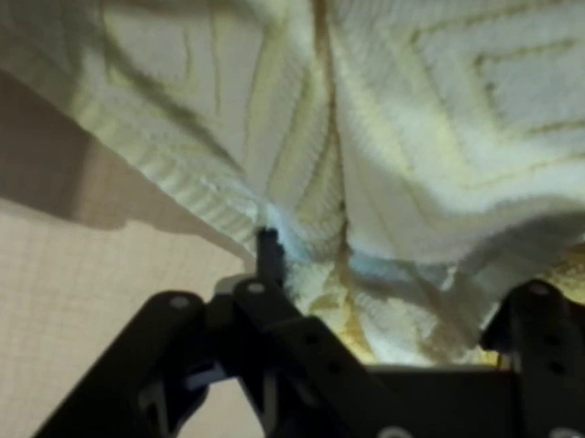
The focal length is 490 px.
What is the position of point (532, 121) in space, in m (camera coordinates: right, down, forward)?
(0.051, -0.021, 0.107)

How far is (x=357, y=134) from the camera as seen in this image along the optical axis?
11.7cm

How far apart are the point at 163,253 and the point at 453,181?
0.342 ft

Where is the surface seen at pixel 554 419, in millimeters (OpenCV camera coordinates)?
(39, 30, 75)

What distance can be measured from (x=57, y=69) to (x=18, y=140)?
0.104 ft

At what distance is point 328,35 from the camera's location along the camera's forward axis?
4.31 inches

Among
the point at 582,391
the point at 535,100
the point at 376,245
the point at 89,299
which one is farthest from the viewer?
the point at 89,299

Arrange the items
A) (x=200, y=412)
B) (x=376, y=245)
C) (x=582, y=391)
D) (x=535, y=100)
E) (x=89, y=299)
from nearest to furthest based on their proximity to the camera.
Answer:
(x=582, y=391)
(x=535, y=100)
(x=376, y=245)
(x=89, y=299)
(x=200, y=412)

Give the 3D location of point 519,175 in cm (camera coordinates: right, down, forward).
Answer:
(5.1, -1.0, 11.3)

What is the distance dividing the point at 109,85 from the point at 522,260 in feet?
0.37

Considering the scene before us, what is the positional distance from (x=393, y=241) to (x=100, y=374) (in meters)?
0.08

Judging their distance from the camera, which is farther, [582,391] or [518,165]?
[518,165]

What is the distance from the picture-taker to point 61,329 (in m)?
0.20

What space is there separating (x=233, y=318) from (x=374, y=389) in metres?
0.05

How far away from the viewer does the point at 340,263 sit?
146mm

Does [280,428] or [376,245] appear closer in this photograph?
[280,428]

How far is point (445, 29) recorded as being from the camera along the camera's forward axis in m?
0.10

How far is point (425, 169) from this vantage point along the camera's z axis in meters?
0.12

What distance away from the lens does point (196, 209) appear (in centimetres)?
14.5

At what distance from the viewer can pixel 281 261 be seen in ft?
0.47

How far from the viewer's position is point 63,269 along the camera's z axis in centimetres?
17.5

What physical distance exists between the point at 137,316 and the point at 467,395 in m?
0.07

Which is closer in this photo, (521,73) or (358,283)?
(521,73)
